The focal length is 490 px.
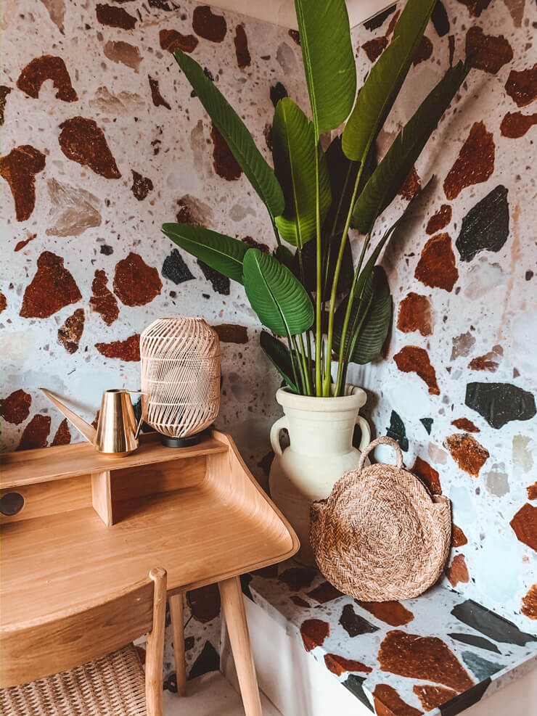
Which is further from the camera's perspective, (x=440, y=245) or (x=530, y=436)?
(x=440, y=245)

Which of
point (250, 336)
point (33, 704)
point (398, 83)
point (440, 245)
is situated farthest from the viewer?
point (250, 336)

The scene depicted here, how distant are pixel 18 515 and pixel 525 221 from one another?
5.10 ft

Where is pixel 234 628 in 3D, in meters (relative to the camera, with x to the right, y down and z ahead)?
(-0.08, 0.68, 1.24)

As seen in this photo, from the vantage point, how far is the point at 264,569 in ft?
5.28

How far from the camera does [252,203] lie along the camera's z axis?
1.75 meters

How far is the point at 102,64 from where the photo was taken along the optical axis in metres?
1.45

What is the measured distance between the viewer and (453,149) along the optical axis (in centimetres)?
143

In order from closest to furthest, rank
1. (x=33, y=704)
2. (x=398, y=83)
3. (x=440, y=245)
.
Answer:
(x=33, y=704) < (x=398, y=83) < (x=440, y=245)

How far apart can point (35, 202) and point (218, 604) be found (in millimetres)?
1477

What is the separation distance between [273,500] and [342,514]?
0.89ft

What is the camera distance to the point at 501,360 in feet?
4.33

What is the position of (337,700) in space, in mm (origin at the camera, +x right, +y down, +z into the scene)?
(173, 863, 1247)

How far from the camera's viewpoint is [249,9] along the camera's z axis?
167 centimetres

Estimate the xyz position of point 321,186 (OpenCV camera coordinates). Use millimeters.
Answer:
(156, -508, 1467)

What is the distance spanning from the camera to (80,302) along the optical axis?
4.84 ft

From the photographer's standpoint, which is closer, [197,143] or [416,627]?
[416,627]

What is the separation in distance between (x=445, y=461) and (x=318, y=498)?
405 millimetres

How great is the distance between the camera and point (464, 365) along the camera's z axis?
1.42 meters

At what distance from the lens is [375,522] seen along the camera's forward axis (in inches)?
57.4

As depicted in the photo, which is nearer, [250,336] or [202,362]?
[202,362]

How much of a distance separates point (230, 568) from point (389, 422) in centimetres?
78

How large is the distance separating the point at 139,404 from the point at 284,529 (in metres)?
0.61
